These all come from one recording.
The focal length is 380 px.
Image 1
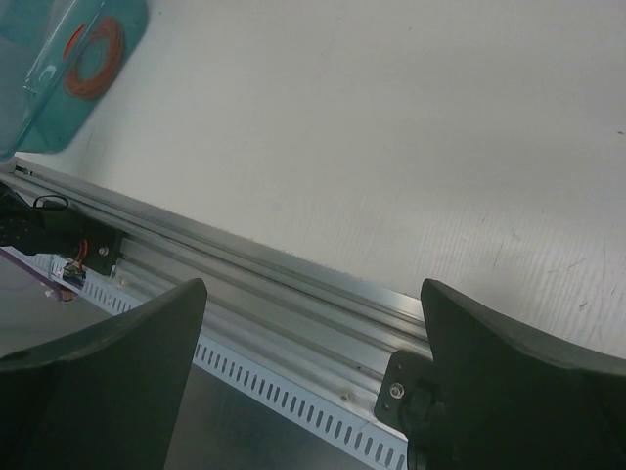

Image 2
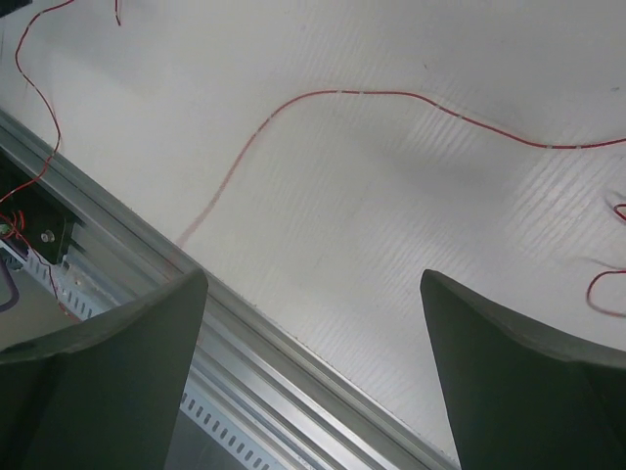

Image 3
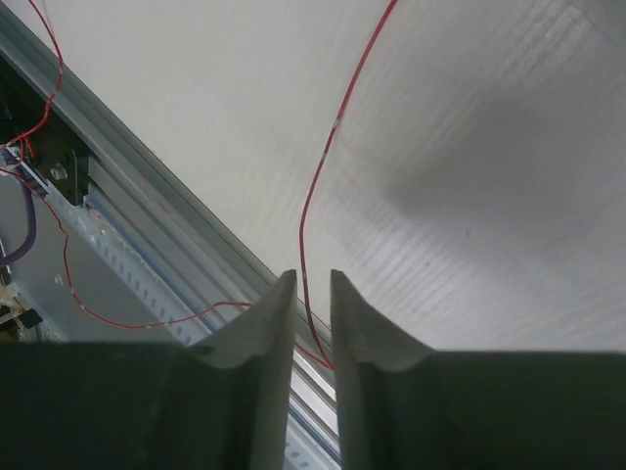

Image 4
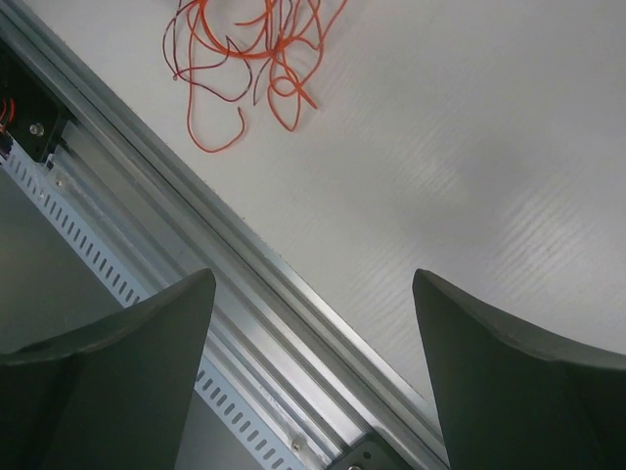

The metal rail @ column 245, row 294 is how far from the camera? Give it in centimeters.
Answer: 33.1
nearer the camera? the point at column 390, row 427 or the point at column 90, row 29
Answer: point at column 390, row 427
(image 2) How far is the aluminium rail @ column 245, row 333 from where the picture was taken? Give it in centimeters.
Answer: 34.4
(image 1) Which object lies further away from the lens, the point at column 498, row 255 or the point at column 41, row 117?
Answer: point at column 41, row 117
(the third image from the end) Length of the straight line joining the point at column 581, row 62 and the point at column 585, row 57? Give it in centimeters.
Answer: 0.3
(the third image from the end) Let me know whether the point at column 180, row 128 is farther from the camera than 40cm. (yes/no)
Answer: No.
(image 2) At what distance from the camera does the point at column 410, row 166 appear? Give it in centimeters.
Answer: 25.6
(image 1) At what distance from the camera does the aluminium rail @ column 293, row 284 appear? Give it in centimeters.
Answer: 42.2
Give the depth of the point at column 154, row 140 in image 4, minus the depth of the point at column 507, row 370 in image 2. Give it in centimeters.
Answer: 26.2
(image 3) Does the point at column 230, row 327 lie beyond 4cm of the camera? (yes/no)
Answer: Yes.
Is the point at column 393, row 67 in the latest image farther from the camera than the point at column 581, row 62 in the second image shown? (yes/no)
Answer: Yes.
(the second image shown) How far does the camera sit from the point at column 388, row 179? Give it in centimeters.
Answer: 26.3
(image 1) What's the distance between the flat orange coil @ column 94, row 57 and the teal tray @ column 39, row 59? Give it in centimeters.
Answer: 22.4
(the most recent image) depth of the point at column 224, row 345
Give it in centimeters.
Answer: 34.8
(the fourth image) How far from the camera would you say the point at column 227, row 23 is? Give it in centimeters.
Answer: 30.0
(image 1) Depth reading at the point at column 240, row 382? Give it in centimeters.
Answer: 43.6
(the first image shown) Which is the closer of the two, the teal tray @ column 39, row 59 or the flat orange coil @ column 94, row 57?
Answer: flat orange coil
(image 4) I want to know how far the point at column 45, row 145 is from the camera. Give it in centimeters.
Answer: 38.7
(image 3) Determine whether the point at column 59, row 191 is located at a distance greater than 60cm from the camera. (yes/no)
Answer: No.
